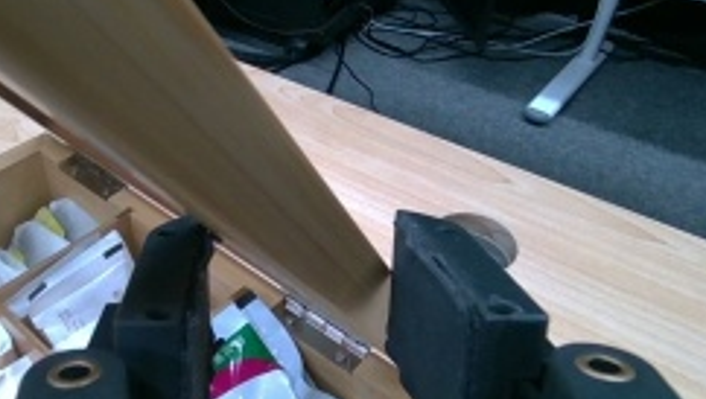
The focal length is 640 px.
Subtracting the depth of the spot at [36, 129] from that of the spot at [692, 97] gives 1464 mm.
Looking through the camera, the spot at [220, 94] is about 60 mm away.
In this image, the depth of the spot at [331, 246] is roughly 88 mm.
